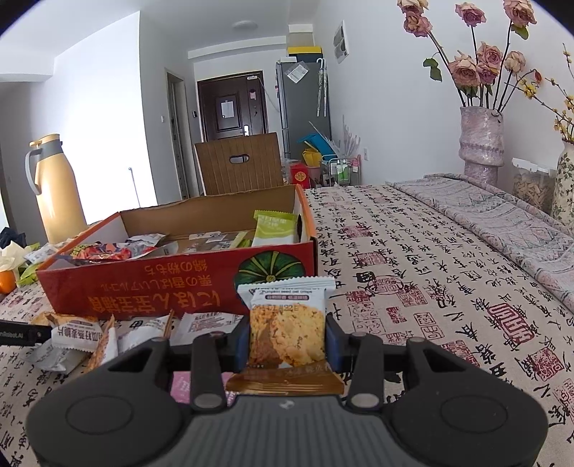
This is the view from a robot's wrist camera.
The distance from the camera to point (229, 278) is 0.21 m.
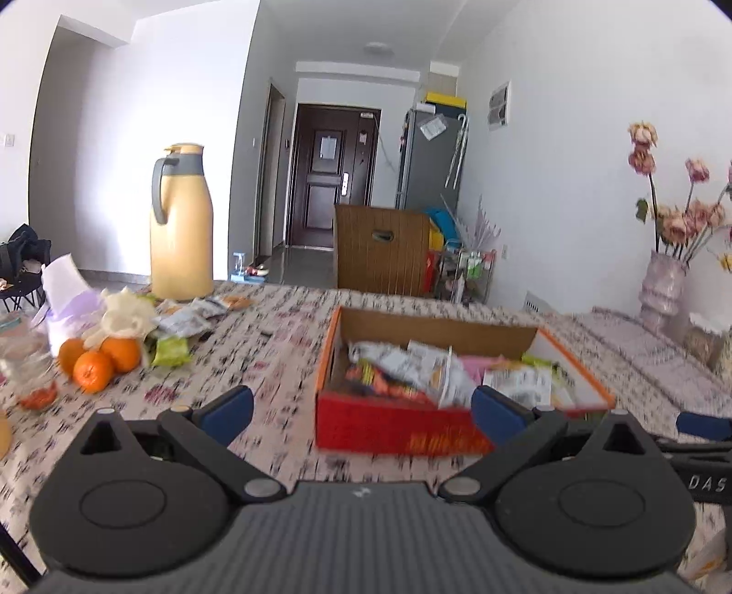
The distance from the camera to point (645, 180) is 0.79 m.
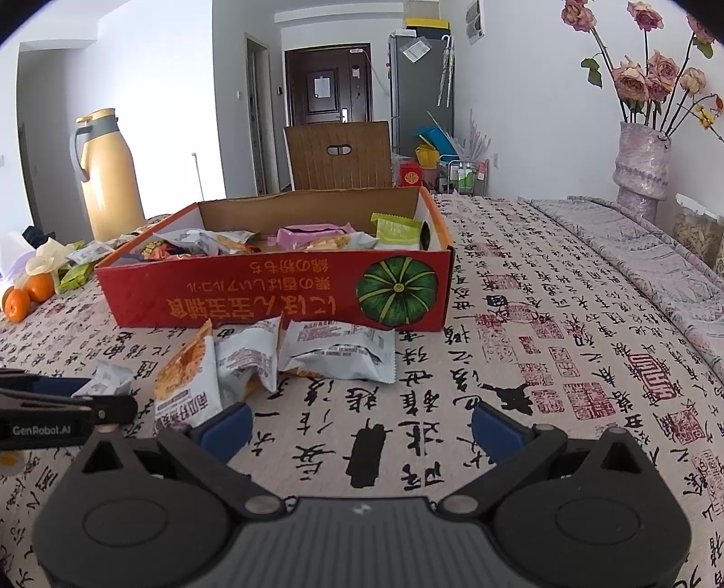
The distance from the camera to point (138, 310) is 0.27 m.
